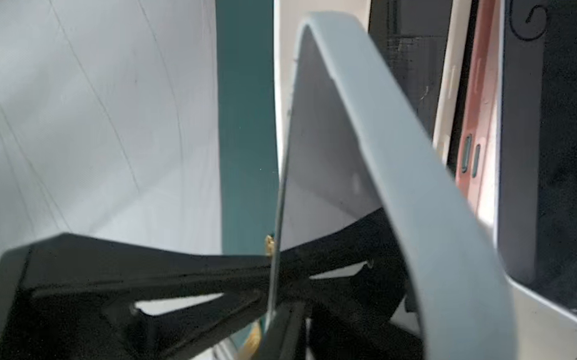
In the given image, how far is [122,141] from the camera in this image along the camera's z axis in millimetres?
637

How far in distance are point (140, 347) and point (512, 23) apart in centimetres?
18.2

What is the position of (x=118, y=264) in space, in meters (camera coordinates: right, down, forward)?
(-0.052, 0.023, 0.148)

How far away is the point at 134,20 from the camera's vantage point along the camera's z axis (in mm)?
596

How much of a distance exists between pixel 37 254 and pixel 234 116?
445mm

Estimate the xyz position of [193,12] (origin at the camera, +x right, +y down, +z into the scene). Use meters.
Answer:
(-0.139, -0.234, 0.619)

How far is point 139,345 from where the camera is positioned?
163 mm

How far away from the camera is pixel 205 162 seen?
0.695 m

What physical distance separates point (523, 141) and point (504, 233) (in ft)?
0.136

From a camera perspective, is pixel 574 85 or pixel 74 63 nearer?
pixel 574 85

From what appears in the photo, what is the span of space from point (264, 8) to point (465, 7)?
0.310 metres

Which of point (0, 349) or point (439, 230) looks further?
point (0, 349)

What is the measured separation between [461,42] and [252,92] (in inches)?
13.86

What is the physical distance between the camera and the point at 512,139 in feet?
0.566

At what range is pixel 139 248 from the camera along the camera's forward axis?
0.155 meters

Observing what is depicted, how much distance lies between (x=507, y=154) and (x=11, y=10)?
0.602 meters

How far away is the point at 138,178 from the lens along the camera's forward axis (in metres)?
0.663

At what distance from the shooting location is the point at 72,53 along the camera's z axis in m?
0.581

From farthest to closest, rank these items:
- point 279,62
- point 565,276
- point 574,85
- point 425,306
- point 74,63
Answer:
point 74,63 → point 279,62 → point 565,276 → point 574,85 → point 425,306

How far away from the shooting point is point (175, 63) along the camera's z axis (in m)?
0.630

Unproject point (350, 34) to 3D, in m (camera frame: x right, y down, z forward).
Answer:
(0.014, -0.030, 0.088)

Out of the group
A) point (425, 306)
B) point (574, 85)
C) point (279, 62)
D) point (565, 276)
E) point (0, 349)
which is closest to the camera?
point (425, 306)
